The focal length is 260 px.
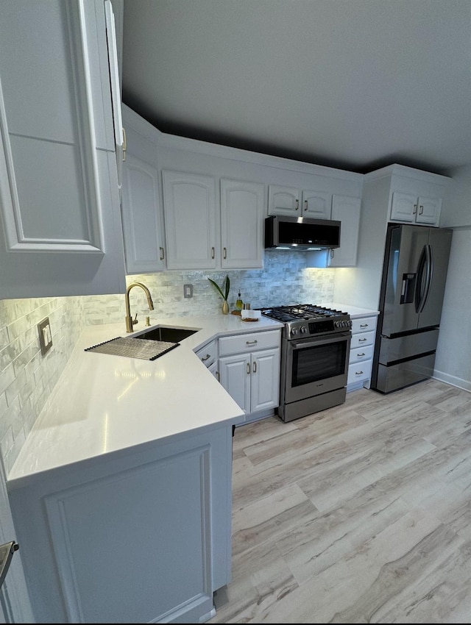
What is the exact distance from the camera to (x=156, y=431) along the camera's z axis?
2.73ft

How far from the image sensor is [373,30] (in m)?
1.20

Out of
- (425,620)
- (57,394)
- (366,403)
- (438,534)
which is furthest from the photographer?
(366,403)

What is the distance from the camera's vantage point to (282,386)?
2354 mm

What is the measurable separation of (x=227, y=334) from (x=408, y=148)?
7.61 ft

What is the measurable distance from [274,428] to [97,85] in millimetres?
2384

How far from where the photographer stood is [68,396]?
106cm

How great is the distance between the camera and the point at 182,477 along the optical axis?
2.90 feet

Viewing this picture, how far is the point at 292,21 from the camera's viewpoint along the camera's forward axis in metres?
1.16

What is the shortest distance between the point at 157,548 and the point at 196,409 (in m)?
0.43

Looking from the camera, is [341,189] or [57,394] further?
[341,189]

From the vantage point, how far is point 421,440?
6.99 ft

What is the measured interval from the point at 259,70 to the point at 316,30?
1.10 feet

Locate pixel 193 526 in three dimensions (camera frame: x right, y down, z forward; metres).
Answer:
(-0.15, 0.75, 0.93)

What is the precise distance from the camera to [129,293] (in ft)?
7.07

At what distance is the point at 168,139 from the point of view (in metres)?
1.90

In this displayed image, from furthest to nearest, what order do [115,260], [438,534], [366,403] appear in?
[366,403]
[438,534]
[115,260]

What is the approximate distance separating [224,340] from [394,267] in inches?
73.3

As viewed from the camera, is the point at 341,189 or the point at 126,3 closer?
the point at 126,3

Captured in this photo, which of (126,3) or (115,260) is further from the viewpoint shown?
(126,3)

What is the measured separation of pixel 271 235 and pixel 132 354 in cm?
153

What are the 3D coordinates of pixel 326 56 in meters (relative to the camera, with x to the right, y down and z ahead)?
(0.46, -1.31, 1.34)

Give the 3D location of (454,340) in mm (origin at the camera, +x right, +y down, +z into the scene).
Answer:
(2493, 314, 3004)
